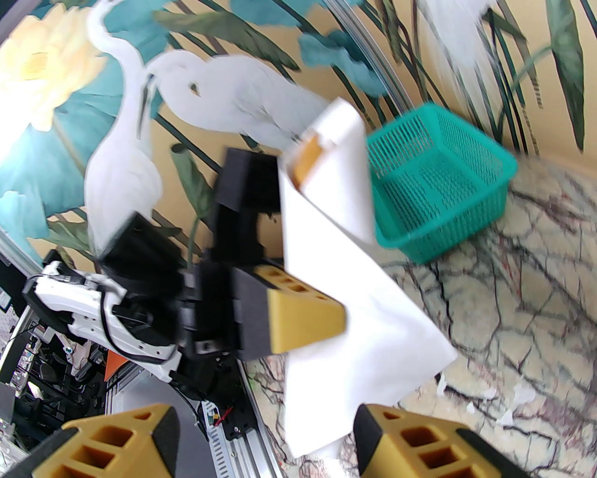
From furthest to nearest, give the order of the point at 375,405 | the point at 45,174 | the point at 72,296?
1. the point at 45,174
2. the point at 72,296
3. the point at 375,405

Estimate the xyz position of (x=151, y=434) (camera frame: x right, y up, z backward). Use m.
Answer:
(-0.030, -0.049, -0.064)

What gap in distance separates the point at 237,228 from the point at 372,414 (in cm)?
16.8

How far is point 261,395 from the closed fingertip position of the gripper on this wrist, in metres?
0.482

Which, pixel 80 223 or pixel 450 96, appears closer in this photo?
pixel 450 96

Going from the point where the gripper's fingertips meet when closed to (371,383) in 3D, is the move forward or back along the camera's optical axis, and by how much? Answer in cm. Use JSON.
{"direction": "forward", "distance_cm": 4.8}

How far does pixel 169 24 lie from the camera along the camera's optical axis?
0.526 m

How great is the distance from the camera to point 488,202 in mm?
373

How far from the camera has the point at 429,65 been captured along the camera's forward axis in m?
0.538

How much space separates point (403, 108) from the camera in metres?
0.741

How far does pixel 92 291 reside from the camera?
320 mm

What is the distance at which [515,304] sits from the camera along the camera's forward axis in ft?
1.031

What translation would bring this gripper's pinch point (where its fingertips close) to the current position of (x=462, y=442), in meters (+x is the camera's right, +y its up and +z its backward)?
(0.045, 0.000, 0.038)

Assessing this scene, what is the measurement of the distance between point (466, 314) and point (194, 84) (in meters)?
0.669

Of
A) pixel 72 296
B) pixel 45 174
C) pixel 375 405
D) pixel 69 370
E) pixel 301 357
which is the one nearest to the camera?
pixel 375 405

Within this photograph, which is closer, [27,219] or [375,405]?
[375,405]

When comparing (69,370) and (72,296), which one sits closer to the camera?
(72,296)

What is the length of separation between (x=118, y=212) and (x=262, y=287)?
0.616m

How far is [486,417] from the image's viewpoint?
252 mm

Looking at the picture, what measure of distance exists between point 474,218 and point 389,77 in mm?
487

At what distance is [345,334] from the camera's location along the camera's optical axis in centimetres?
15.4

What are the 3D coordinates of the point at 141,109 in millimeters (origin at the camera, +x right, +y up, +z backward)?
(-277, 285, -591)

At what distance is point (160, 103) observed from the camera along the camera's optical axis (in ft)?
1.968

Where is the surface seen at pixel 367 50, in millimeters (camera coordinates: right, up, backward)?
(248, 484, -649)

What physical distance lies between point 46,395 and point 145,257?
3599mm

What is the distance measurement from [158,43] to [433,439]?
73.5cm

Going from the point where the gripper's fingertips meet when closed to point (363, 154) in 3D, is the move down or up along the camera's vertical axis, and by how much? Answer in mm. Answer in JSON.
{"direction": "up", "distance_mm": 93}
